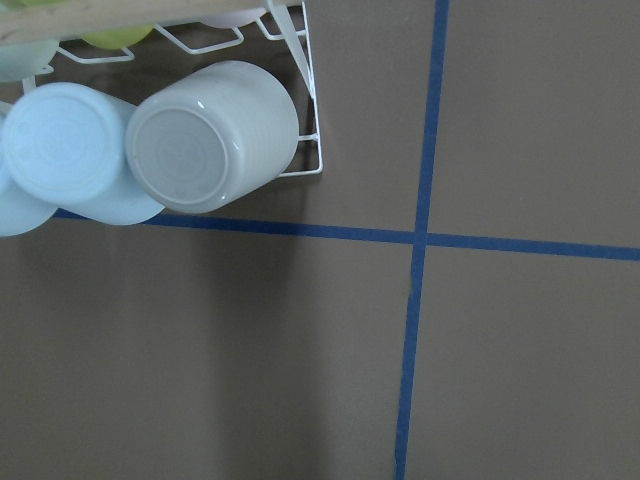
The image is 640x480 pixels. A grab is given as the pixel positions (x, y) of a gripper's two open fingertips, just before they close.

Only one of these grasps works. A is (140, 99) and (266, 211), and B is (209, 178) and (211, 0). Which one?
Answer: A

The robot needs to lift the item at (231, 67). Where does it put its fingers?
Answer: [[158, 85], [281, 183]]

